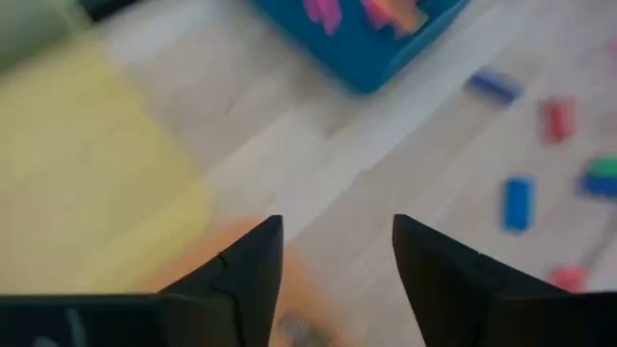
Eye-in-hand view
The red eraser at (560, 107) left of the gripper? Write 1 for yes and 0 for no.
0
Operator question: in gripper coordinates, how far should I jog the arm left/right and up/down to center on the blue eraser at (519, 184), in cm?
Right 18.4 centimeters and down 5.0 centimeters
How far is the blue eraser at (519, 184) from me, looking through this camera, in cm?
Approximately 28.9 centimeters
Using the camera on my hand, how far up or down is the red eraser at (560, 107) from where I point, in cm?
Up 1.2 centimeters
